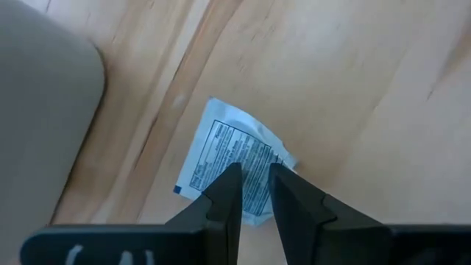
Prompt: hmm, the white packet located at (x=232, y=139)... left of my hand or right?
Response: Left

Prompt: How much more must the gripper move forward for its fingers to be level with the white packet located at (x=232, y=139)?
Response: 0.9 cm

